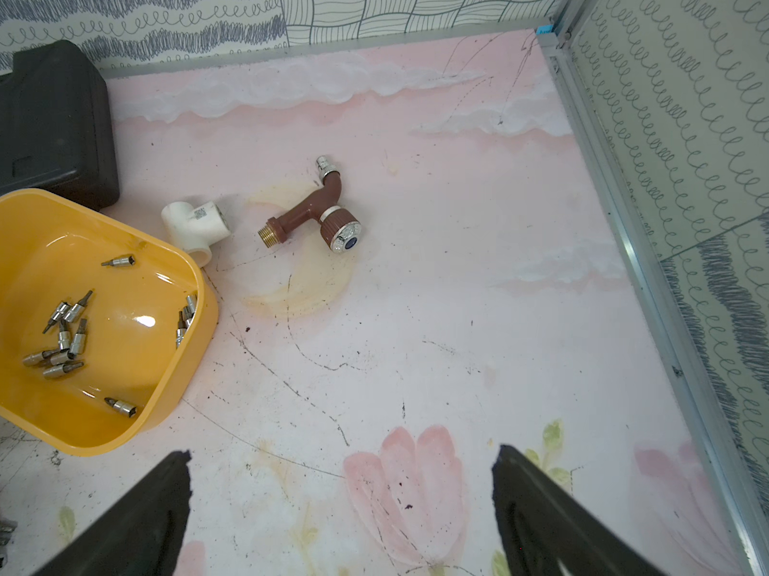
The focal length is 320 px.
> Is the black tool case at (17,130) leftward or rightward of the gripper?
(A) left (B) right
A
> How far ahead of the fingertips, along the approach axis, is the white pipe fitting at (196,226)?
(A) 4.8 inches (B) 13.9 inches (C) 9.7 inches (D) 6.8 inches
C
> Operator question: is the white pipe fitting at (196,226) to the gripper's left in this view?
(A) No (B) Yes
B
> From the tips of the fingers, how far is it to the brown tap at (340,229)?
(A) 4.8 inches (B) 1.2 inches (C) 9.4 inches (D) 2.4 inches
C
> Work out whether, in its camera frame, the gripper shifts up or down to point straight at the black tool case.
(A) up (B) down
A
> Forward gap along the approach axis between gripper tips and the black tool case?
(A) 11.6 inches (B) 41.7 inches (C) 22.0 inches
A
